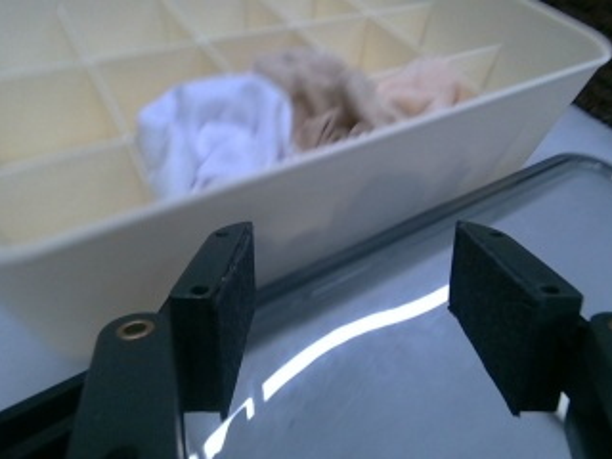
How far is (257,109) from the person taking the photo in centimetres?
16.8

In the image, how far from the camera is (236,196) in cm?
12.3

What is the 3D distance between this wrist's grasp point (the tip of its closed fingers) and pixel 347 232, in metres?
0.071

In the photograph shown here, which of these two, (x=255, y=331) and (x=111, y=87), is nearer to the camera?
(x=255, y=331)

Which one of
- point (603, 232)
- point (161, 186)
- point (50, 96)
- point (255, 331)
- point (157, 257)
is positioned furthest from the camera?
point (603, 232)

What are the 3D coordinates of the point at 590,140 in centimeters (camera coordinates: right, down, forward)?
(20.0, -6.3, 28.8)

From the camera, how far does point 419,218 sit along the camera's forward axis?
0.705ft

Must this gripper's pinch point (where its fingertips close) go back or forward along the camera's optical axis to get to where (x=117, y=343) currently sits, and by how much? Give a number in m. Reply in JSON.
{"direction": "back", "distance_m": 0.042}

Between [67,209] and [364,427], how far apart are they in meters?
0.145

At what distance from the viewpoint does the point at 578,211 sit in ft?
0.782

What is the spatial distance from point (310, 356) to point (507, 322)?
10.8 cm

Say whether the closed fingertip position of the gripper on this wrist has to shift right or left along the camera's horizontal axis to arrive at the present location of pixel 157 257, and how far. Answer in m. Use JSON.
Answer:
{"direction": "left", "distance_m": 0.055}

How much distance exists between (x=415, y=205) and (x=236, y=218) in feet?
0.348

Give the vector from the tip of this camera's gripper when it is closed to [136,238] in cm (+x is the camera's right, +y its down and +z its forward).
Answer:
(-5.7, -0.5, 0.1)

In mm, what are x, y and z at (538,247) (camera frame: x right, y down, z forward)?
(123, 10, 217)

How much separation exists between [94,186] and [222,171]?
5.9cm

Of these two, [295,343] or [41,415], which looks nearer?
[41,415]

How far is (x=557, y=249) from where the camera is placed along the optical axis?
0.715 feet

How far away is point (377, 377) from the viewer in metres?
0.164

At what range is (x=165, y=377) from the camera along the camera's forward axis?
64 mm

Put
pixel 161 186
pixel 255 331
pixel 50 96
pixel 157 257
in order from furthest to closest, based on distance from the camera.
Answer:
pixel 50 96 > pixel 255 331 > pixel 161 186 > pixel 157 257

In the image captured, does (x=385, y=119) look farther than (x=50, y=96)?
No

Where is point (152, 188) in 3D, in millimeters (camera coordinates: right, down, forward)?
(-57, -15, 154)

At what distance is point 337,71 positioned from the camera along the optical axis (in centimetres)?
18.9

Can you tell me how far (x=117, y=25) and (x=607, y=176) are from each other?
318 millimetres

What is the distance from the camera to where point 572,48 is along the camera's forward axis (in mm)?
223

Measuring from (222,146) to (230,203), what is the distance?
0.140 feet
